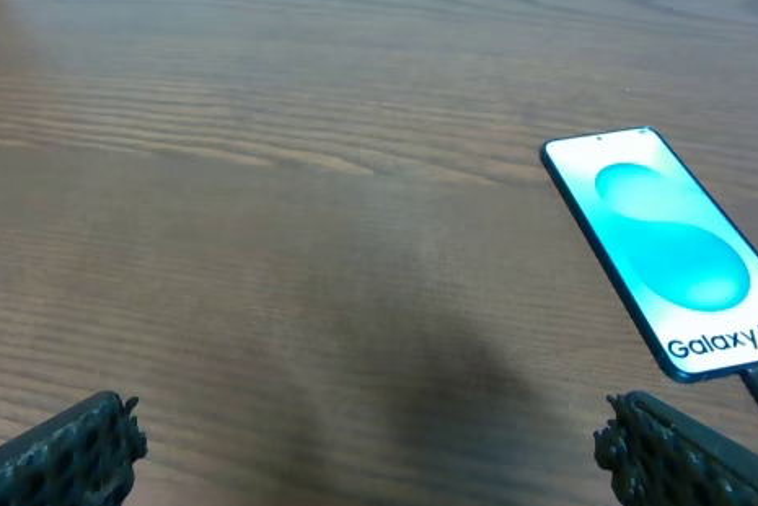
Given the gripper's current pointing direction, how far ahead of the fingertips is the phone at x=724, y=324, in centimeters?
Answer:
12.5 cm
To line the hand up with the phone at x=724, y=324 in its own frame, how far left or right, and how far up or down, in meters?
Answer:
0.163 m to the right / 0.066 m down
